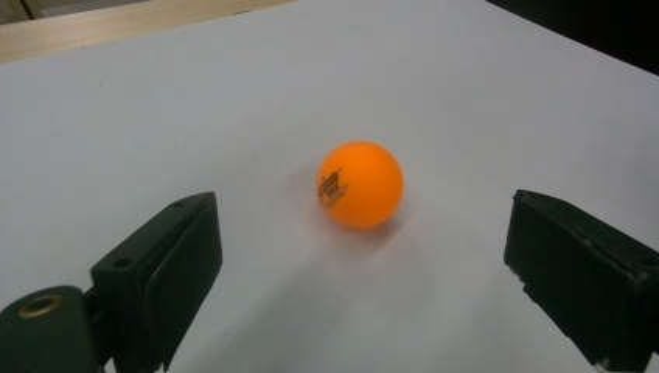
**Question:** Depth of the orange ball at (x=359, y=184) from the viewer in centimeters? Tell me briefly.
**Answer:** The camera is 13.8 centimeters from the orange ball at (x=359, y=184).

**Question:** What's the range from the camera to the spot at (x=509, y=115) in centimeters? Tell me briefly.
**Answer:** 24.6 centimeters from the camera.

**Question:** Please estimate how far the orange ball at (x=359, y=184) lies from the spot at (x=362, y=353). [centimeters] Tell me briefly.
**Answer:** ~6.5 centimeters

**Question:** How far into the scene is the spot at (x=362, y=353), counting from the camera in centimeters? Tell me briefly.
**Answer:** About 12.7 centimeters.

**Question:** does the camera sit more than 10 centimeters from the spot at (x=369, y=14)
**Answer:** yes

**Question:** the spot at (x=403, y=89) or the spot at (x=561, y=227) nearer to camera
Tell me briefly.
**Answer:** The spot at (x=561, y=227) is closer.

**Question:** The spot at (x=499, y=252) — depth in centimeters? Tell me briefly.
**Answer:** About 16.6 centimeters.

